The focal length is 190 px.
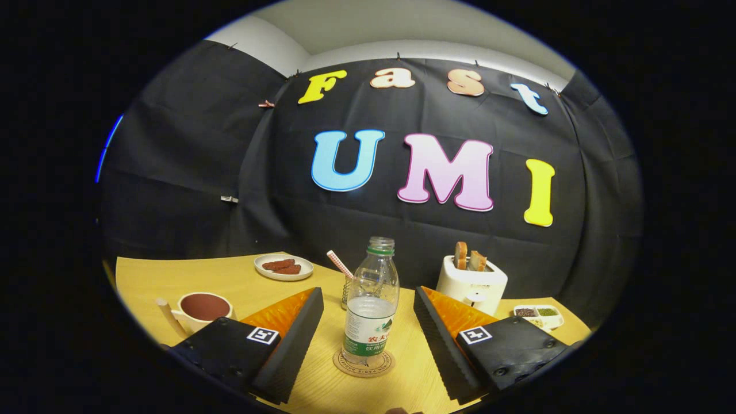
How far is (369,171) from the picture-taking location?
72.4 centimetres

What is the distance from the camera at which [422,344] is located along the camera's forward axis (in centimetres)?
25.6

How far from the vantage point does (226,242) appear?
847 millimetres

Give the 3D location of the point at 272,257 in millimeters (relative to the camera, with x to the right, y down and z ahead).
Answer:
(-357, 178, 596)

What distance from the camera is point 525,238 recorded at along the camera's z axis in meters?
0.532

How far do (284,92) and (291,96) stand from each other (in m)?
0.152

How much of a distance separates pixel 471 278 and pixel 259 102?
149.6 cm

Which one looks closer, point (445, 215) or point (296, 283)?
point (296, 283)

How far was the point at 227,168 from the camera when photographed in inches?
32.26

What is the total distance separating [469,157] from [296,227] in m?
0.804

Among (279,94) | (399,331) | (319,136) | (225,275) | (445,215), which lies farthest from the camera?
(279,94)

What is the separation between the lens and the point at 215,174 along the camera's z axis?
74.5 cm

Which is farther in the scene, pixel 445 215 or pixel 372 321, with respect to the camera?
pixel 445 215

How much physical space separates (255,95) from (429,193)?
1312mm

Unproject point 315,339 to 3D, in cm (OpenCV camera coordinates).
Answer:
(-9.8, 24.9, 24.7)

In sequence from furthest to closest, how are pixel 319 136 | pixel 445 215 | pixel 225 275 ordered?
pixel 319 136 → pixel 445 215 → pixel 225 275

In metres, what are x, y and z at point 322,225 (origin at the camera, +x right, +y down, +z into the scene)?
(-0.205, 0.050, 0.773)

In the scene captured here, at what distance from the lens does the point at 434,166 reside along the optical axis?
651 mm

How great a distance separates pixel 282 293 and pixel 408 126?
0.800m

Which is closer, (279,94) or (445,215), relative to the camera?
(445,215)

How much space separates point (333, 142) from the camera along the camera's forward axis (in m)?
0.782

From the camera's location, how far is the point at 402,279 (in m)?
0.662

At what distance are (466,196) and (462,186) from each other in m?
0.045
